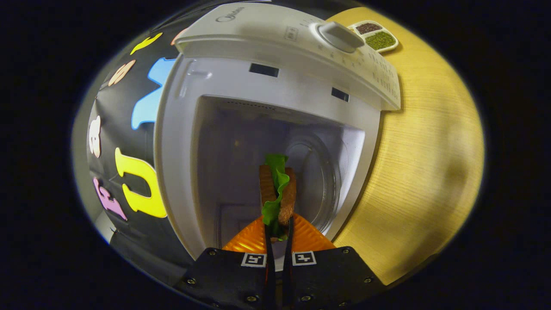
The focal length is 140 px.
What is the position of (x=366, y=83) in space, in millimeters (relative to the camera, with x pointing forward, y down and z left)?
(80, -71, -76)

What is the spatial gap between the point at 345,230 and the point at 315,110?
0.22 metres

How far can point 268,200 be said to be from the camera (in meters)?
0.12

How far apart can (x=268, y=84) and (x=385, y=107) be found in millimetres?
133

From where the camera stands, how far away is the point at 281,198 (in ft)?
0.40

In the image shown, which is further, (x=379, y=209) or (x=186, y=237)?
(x=379, y=209)

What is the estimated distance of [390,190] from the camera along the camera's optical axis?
13.0 centimetres

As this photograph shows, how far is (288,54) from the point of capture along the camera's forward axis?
0.06 m

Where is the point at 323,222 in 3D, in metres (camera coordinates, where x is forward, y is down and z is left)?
(0.181, 0.114, -0.071)

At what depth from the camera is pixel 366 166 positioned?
0.487 ft

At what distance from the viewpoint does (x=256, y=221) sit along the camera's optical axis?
11.5 cm

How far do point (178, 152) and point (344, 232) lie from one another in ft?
0.88

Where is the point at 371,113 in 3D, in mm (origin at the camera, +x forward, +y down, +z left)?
(124, -57, -110)

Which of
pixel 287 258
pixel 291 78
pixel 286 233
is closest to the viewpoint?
pixel 287 258

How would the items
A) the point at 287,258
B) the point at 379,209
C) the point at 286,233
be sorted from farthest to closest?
1. the point at 379,209
2. the point at 286,233
3. the point at 287,258

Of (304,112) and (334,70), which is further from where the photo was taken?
(304,112)

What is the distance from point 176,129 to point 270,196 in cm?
10.5

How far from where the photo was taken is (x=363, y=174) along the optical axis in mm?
152

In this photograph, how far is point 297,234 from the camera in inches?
3.73

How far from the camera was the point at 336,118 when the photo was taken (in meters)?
0.11

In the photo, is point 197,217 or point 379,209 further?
point 379,209

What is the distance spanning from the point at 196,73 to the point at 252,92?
0.154 feet

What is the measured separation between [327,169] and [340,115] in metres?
0.10
